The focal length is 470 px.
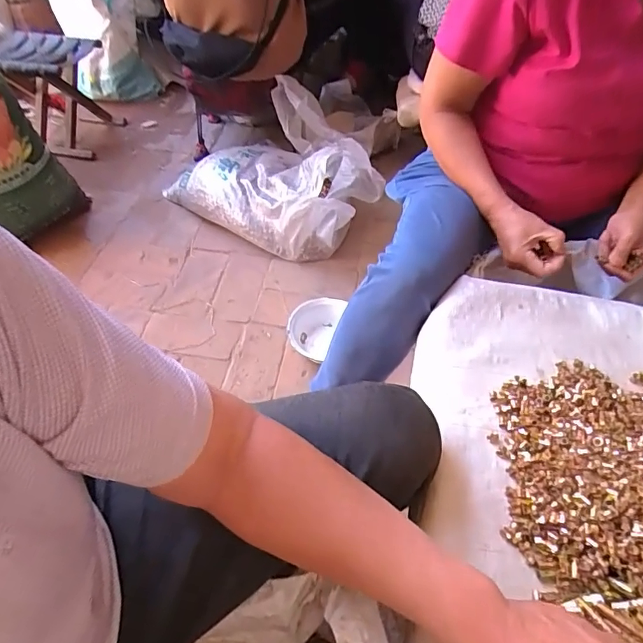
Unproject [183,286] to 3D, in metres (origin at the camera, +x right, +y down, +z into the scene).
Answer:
(-0.349, -0.088, 1.193)

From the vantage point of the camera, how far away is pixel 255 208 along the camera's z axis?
4.048 feet

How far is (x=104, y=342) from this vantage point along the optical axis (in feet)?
0.904

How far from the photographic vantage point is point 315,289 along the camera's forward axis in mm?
1204

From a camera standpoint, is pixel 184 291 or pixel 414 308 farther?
pixel 184 291

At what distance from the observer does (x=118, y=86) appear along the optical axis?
1616mm

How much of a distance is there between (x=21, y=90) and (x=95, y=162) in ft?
0.950

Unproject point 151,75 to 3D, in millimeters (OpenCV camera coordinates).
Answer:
(-606, -876, 1675)

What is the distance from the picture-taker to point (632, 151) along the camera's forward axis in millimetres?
758

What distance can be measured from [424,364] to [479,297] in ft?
0.428

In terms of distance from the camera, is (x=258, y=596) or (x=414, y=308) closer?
(x=258, y=596)

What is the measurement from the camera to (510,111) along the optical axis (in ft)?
2.422

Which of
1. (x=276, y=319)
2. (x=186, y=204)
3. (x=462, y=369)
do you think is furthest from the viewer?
(x=186, y=204)

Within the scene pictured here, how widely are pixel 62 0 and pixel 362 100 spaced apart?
988mm

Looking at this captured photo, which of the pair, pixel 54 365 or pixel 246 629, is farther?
pixel 246 629

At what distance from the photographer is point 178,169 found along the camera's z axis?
1449 millimetres

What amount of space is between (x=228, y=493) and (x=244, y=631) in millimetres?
200

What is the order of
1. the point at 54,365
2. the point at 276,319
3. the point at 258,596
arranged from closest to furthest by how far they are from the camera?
the point at 54,365
the point at 258,596
the point at 276,319

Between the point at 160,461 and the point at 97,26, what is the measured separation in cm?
164.7

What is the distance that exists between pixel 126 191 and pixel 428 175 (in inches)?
39.82

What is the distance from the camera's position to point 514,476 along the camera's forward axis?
19.79 inches

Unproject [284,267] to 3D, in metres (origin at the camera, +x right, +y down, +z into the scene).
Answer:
(-0.096, -0.143, 1.237)

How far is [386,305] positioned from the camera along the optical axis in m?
0.662
